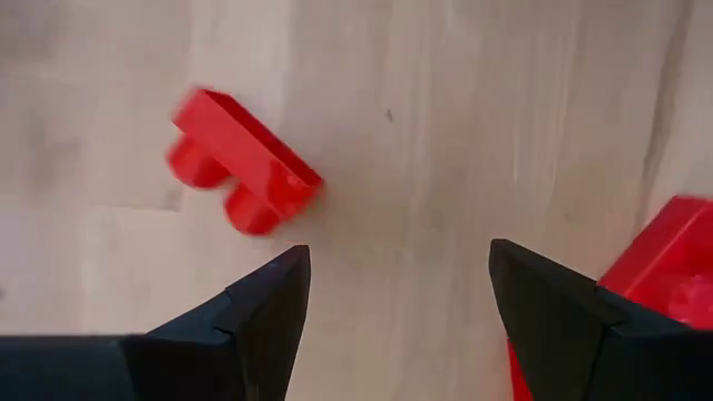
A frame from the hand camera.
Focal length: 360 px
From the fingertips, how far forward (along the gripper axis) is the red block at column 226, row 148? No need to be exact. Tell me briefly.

41mm ahead.

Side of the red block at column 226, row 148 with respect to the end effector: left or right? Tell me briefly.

Left for the red block at column 226, row 148.

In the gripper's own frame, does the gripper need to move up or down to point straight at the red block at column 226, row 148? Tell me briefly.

You'd move up.

